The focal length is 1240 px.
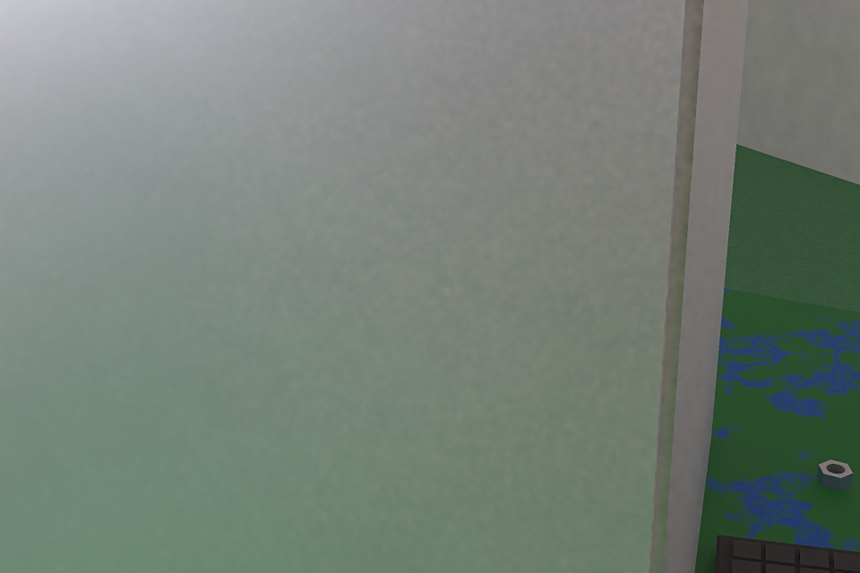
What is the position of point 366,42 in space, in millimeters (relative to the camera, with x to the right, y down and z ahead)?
(-14, -56, 283)

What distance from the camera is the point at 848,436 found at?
876 mm

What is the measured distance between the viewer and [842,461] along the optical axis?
847 millimetres

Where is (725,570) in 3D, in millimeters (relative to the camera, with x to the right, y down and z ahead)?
(171, 165, 718)

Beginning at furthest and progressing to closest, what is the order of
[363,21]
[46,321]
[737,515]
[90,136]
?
[737,515] → [46,321] → [90,136] → [363,21]

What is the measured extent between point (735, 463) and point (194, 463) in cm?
57.6

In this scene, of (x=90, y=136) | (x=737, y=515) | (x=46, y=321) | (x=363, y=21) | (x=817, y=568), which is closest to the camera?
(x=363, y=21)

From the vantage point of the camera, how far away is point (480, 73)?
279 millimetres

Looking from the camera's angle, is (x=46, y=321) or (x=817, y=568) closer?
(x=46, y=321)

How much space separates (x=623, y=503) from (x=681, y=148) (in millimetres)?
93

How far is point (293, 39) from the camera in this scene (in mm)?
287

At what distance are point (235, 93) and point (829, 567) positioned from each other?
54.8cm

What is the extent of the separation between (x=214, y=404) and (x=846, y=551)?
515 millimetres

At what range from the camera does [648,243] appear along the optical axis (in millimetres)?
285

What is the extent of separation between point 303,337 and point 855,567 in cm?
50.4

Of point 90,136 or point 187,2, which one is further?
point 90,136

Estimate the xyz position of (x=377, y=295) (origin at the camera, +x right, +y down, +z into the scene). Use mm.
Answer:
(-13, 2, 309)

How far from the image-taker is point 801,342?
1.009 m

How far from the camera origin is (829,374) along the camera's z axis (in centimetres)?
95.9

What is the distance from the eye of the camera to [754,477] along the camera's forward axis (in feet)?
2.726

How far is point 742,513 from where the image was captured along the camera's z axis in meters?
0.794

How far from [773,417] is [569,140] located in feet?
2.203

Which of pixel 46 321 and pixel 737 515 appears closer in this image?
pixel 46 321
